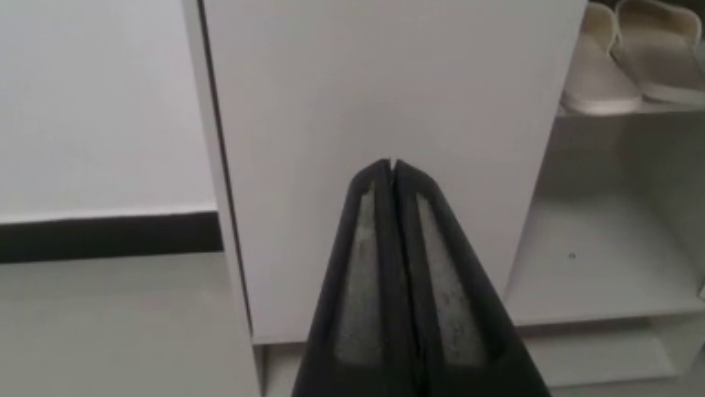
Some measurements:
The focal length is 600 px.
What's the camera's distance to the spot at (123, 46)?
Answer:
Roughly 60.4 cm from the viewpoint.
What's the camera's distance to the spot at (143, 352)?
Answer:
Roughly 68.1 cm from the viewpoint.
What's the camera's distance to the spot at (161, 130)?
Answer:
Roughly 67.2 cm from the viewpoint.
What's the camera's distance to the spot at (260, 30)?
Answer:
Roughly 33.7 cm from the viewpoint.
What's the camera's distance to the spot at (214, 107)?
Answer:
Roughly 36.5 cm from the viewpoint.
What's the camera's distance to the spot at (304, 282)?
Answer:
Roughly 48.5 cm from the viewpoint.
